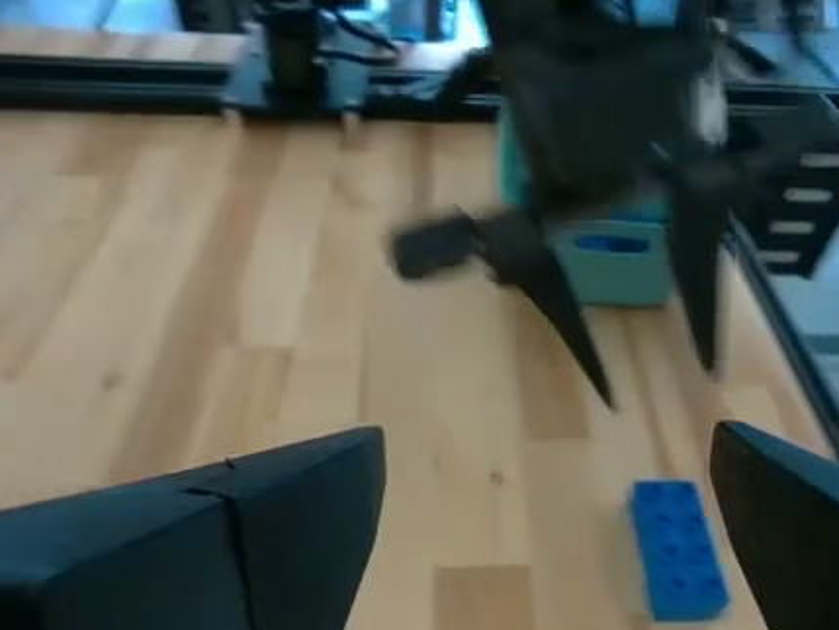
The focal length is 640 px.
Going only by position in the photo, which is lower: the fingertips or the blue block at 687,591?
The blue block at 687,591 is lower in the photo.

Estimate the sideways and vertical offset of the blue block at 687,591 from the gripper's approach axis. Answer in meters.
Move the gripper 0.078 m to the right and 0.149 m down.

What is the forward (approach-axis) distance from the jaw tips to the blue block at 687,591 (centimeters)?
13.4 cm from the fingertips.

